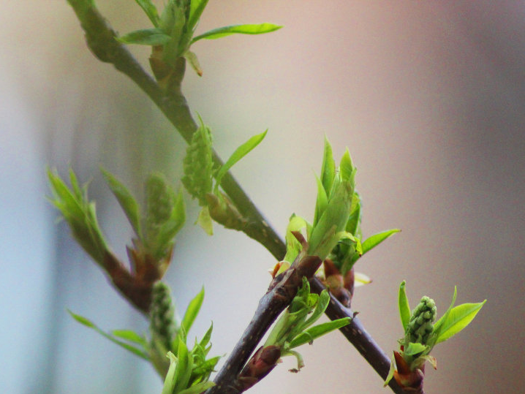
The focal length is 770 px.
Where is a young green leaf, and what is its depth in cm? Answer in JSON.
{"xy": [236, 31], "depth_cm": 10.5}
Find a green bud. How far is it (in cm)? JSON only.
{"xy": [79, 216], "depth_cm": 12.5}
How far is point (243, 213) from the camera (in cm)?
10.7
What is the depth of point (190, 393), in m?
0.10
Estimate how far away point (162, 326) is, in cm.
12.4
